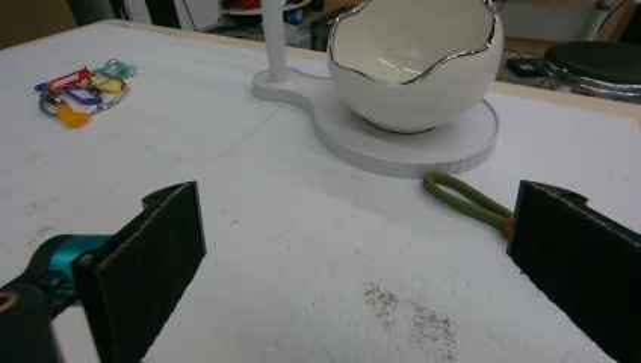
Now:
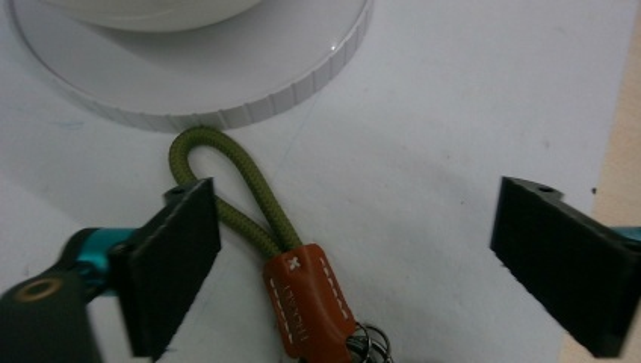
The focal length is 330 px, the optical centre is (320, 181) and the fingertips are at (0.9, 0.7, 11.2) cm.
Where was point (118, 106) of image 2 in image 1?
[383, 158]
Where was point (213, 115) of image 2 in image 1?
[432, 166]
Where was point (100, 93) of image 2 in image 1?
[371, 152]
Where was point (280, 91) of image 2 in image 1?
[468, 157]
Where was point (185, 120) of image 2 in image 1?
[419, 167]
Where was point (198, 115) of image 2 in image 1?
[426, 165]
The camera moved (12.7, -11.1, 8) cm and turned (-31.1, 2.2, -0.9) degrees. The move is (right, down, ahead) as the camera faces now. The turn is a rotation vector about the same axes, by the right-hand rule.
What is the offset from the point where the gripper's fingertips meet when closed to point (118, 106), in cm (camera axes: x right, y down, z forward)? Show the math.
Match in image 1: (383, 158)
Lens distortion: small
Corrected for the turn = (383, 158) rotated by (31.1, -2.2, 0.9) degrees = (384, -49)
Disparity in x = 384 - 118 = 266 px
Pixels from centre = 384 - 320 = 64 px
Depth = (focal length * move right - pixels from centre * move ahead) / disparity = (330 * 12.7 - 64 * 8) / 266 = (4191 - 512) / 266 = 3679 / 266 = 13.8 cm
Right of the camera = (x - centre x) * depth / focal length = (118 - 320) * 13.8 / 330 = -8.4 cm
Down from the camera = (y - centre y) * depth / focal length = (106 - 181) * 13.8 / 330 = -3.1 cm
From the fingertips = (right, down, depth) - fingertips = (-8.4, -3.1, 13.8) - (0.9, 0.7, 11.2) = (-9.3, -3.8, 2.6) cm
Is that point where the fingertips would close? no
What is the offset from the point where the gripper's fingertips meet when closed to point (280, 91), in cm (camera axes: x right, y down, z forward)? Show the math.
Match in image 1: (468, 157)
Lens distortion: small
Corrected for the turn = (468, 157) rotated by (31.1, -2.2, 0.9) degrees = (485, -47)
Disparity in x = 485 - 280 = 205 px
Pixels from centre = 485 - 320 = 165 px
Depth = (focal length * move right - pixels from centre * move ahead) / disparity = (330 * 12.7 - 165 * 8) / 205 = (4191 - 1320) / 205 = 2871 / 205 = 14.0 cm
Right of the camera = (x - centre x) * depth / focal length = (280 - 320) * 14.0 / 330 = -1.7 cm
Down from the camera = (y - centre y) * depth / focal length = (91 - 181) * 14.0 / 330 = -3.8 cm
From the fingertips = (right, down, depth) - fingertips = (-1.7, -3.8, 14.0) - (0.9, 0.7, 11.2) = (-2.6, -4.5, 2.8) cm
Is that point where the fingertips would close? no
